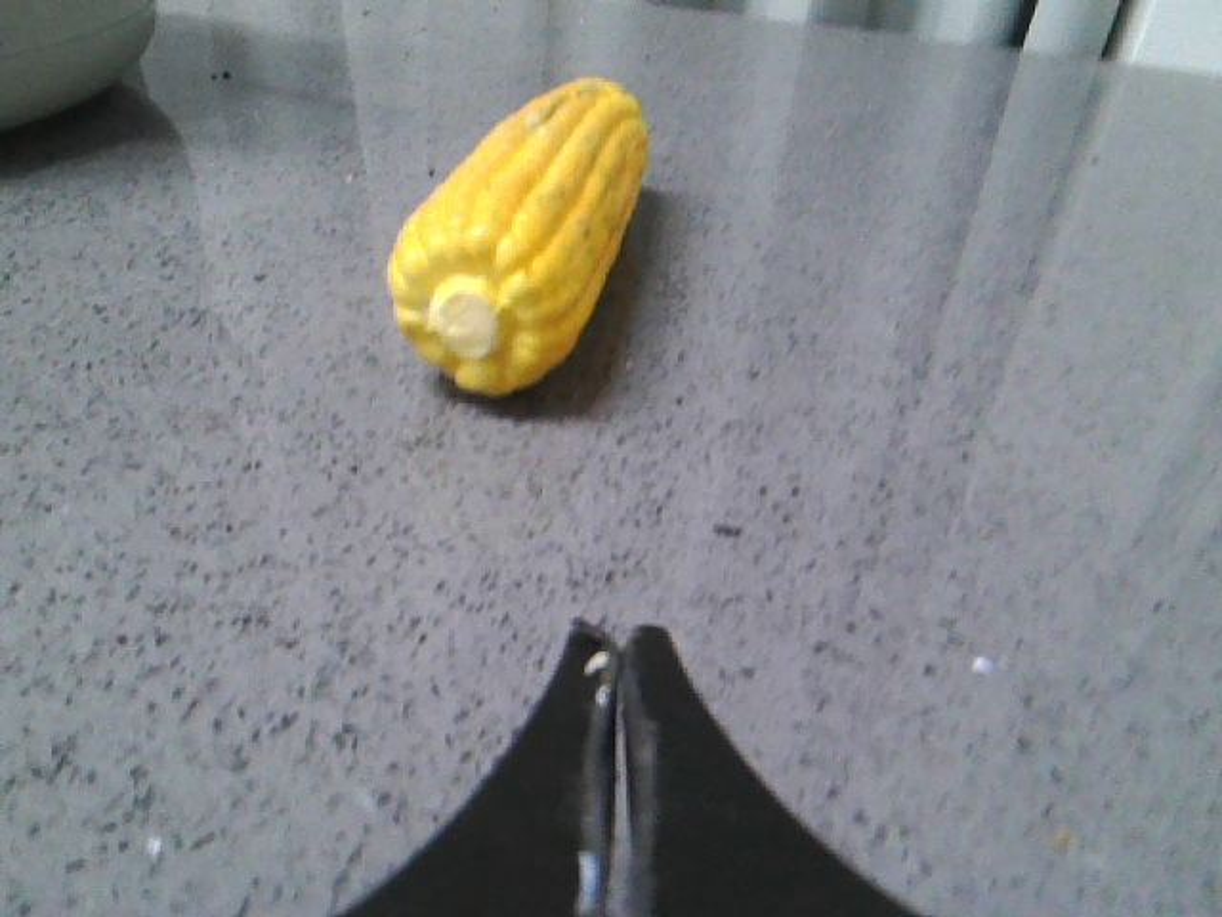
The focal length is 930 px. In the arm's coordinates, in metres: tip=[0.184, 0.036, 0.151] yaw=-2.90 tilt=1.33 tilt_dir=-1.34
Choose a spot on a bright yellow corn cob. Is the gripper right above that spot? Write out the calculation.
Bright yellow corn cob: pixel (503, 258)
Where the gripper would land: (610, 885)
Error right in the picture ~ -0.025 m
Error up in the picture ~ 0.117 m
Picture right, in the arm's axes = (cos(yaw), sin(yaw)) = (cos(-2.90), sin(-2.90)) = (-0.971, -0.239)
Picture up, in the arm's axes = (-sin(yaw), cos(yaw)) = (0.239, -0.971)
Move = error right * picture right + error up * picture up = -0.025 * (-0.971, -0.239) + 0.117 * (0.239, -0.971) = (0.052, -0.108) m
New position = tip + move = (0.184, 0.036) + (0.052, -0.108) = (0.236, -0.072) m
Length of the move = sqrt(0.052**2 + (-0.108)**2) = 0.120 m
Lined up (within 0.02 m)? 0.120 >= 0.02, so no
